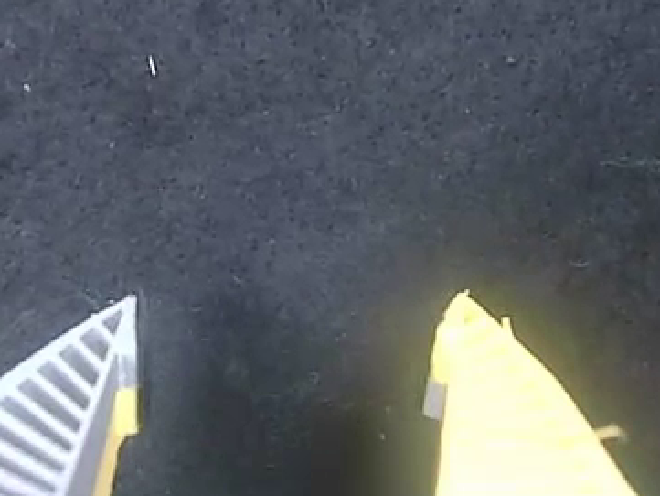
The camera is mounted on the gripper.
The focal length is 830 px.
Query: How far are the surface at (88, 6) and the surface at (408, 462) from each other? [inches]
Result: Roughly 3.9 in.
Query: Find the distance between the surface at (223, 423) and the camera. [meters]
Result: Approximately 0.151 m.
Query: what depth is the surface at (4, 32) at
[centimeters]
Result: It's about 13.5 cm away.
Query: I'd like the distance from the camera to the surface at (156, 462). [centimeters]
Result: I'd say 15.0 cm.
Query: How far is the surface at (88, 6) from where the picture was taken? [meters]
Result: 0.137 m.
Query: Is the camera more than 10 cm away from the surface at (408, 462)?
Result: yep
